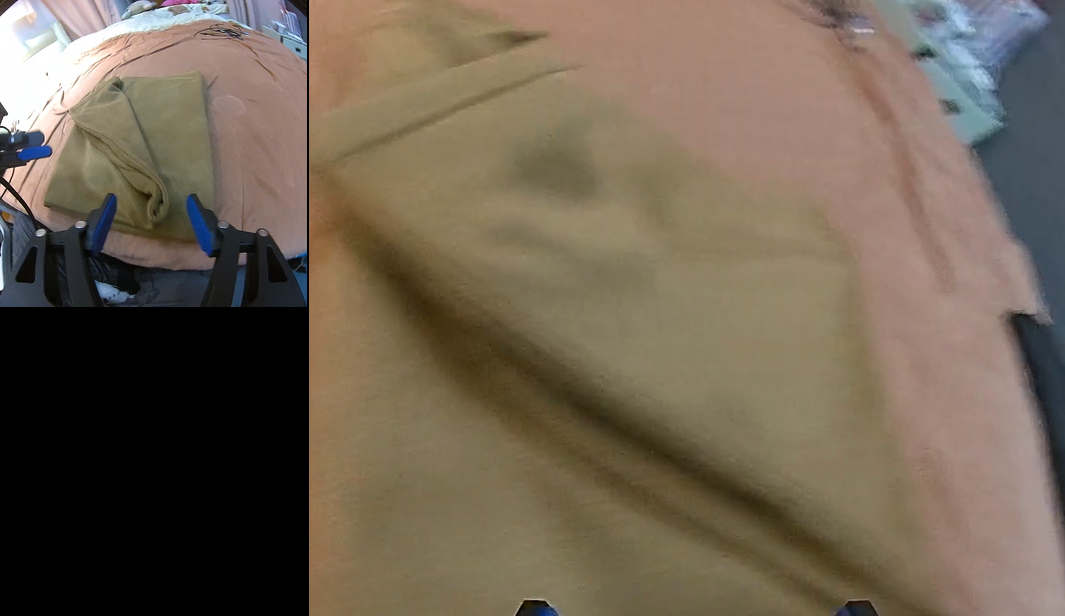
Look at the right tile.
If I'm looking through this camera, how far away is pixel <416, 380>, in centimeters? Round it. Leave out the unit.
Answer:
17
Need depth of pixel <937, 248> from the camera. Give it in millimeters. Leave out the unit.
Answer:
556
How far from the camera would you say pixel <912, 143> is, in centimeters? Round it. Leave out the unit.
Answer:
68
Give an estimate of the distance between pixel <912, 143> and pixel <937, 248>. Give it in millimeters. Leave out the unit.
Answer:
190
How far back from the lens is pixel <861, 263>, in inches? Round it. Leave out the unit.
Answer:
17
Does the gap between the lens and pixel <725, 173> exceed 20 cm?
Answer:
Yes
